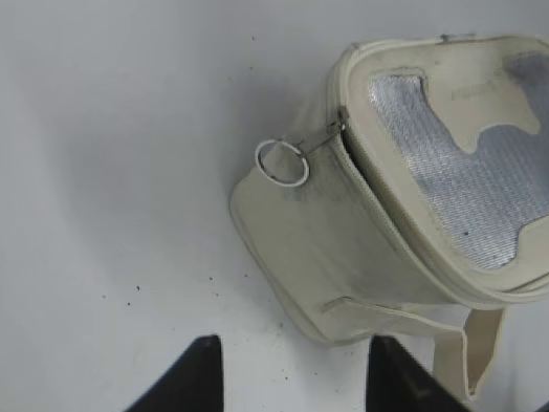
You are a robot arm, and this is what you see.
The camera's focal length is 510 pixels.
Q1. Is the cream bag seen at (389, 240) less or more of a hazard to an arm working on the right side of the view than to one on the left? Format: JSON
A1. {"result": "more"}

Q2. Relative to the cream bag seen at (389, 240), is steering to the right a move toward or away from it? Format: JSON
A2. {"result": "toward"}

